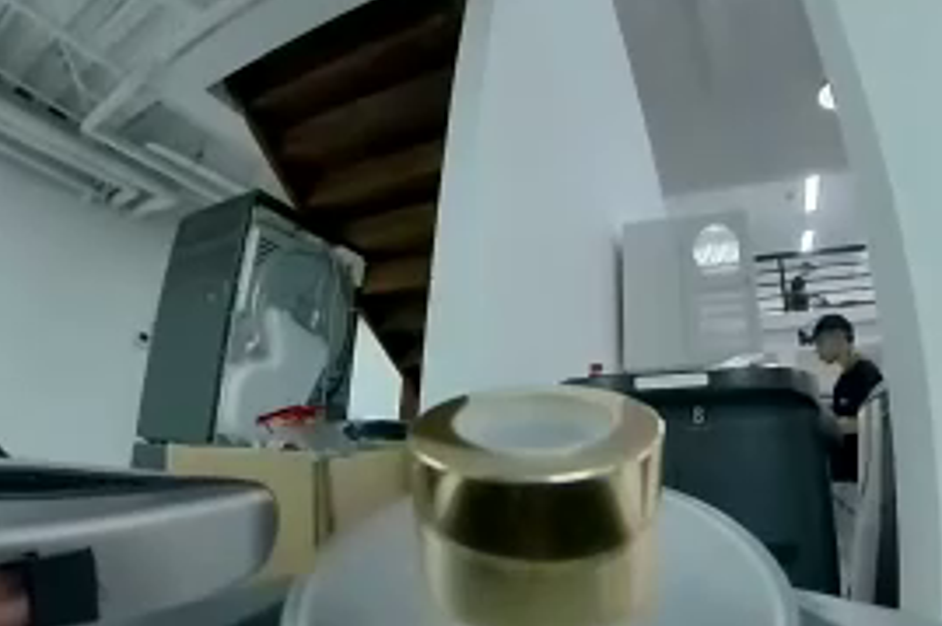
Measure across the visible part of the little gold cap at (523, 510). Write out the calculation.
Physical span ≈ 2.9 cm
Endpoints: (414, 510), (660, 510)
Span in pixels = 660 − 414 = 246 px
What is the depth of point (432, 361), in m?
1.085
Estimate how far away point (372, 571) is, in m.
0.071
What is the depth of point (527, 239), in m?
1.396
